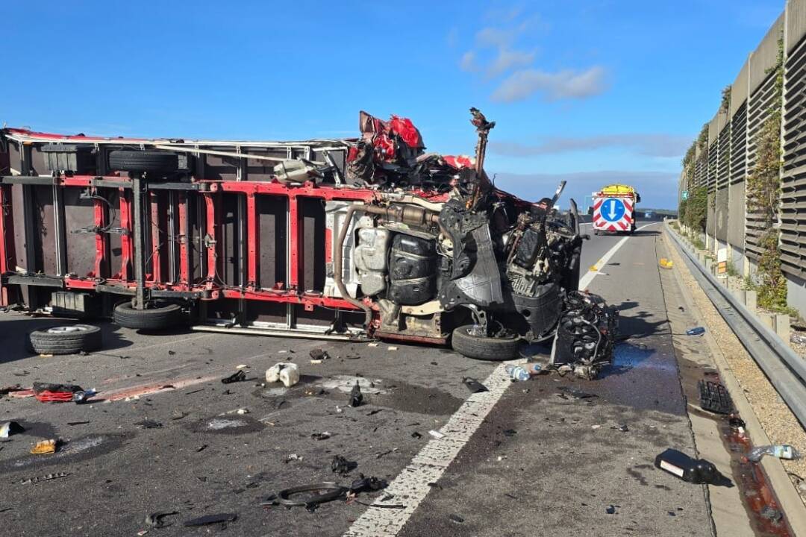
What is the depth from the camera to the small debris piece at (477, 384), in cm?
582.8
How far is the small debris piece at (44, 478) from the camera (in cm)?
378.9
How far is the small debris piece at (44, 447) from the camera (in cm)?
422.3
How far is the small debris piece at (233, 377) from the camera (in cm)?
592.2
